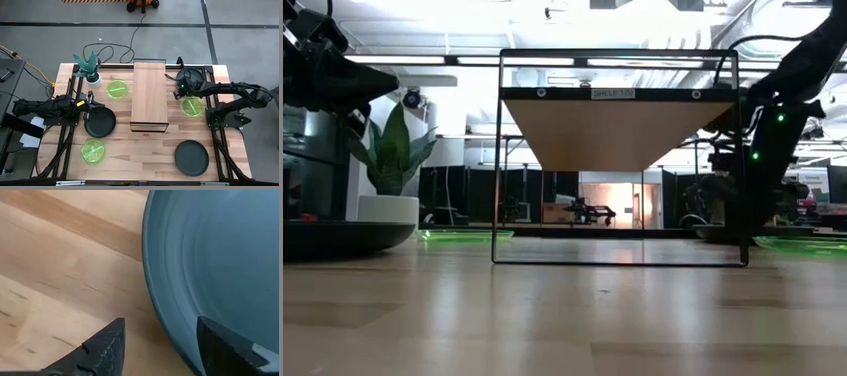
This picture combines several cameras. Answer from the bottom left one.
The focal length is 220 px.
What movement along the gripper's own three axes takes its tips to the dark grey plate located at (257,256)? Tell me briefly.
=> Roughly 0.064 meters right, 0.027 meters up and 0.041 meters forward.
